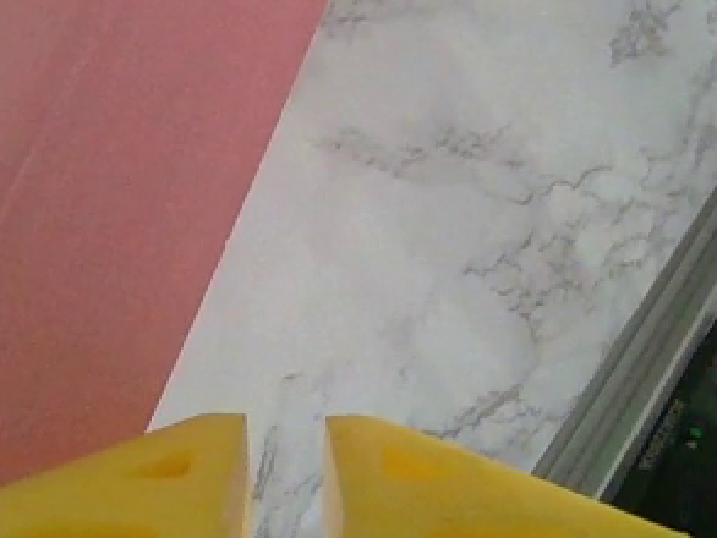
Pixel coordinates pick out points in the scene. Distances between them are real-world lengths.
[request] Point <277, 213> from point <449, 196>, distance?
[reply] 8.5 centimetres.
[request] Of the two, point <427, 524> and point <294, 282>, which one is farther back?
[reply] Point <294, 282>.
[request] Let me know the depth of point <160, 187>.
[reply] 10.8 centimetres.
